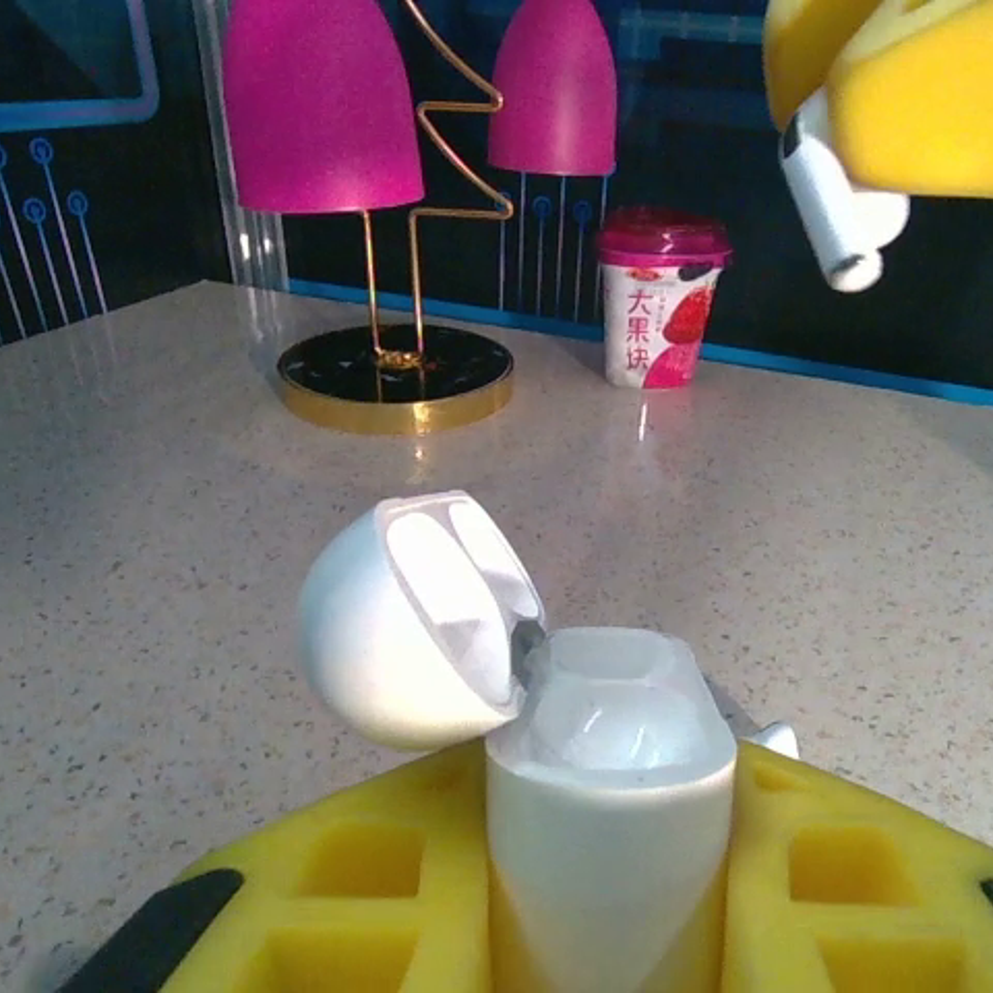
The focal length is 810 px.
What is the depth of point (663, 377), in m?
0.57
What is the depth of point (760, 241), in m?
0.65
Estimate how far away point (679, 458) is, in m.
0.48
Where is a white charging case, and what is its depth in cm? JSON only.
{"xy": [609, 797], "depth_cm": 5.8}
